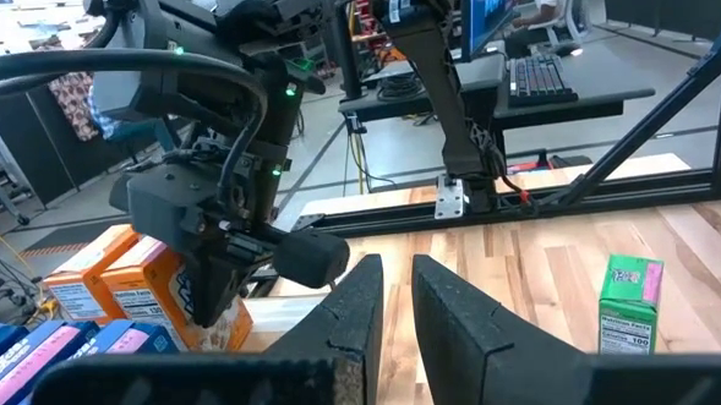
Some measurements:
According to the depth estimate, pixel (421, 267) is 10 centimeters from the camera.
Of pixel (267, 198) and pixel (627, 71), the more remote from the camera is pixel (627, 71).
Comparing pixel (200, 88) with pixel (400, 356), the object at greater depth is pixel (400, 356).
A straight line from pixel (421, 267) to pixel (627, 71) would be 124 centimeters long.
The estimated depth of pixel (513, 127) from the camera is 103 centimeters.
